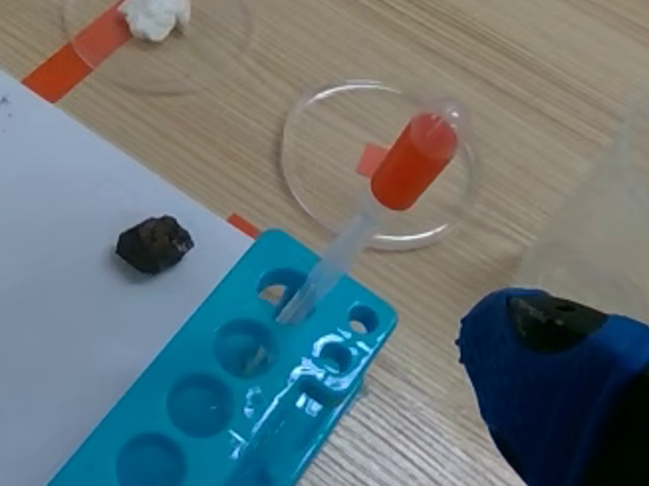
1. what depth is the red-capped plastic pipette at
0.160 m.
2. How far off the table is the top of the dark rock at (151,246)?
0.021 m.
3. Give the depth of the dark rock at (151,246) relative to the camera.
0.294 m.
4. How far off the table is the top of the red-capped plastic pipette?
0.152 m.
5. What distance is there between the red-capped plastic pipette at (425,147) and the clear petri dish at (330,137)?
0.197 m.
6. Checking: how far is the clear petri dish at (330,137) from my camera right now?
0.352 m.
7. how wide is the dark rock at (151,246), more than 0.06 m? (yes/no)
No.
